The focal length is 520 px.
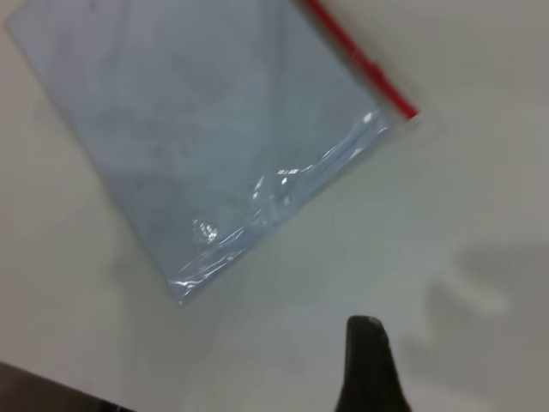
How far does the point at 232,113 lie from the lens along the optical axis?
41.5 centimetres

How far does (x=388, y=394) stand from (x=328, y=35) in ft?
1.146

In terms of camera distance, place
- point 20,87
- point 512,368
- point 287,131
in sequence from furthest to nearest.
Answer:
point 20,87, point 287,131, point 512,368

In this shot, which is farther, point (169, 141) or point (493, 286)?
point (169, 141)

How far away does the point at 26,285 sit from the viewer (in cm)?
45.7

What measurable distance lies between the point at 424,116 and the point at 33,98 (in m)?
0.341

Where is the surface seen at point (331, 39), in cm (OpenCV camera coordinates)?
(4.7, -12.9, 39.8)

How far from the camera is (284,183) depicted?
0.395 metres

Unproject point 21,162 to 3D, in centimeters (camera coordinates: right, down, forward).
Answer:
(-22.2, -4.3, 47.2)

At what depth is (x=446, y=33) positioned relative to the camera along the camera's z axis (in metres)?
0.374

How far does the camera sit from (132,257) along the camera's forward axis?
42.8cm

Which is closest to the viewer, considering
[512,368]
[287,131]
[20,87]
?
[512,368]

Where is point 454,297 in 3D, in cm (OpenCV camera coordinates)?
(12.3, 5.8, 35.1)

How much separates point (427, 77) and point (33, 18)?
360mm

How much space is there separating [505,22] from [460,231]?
149 mm

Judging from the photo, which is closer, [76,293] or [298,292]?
[298,292]

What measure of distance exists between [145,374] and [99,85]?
247 mm

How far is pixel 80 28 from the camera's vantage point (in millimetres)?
470

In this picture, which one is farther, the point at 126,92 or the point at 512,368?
the point at 126,92

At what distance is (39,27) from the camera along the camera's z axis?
0.483 meters

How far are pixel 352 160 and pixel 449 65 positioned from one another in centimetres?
9.4

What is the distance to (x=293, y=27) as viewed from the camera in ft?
1.341

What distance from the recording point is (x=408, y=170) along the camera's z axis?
14.55 inches
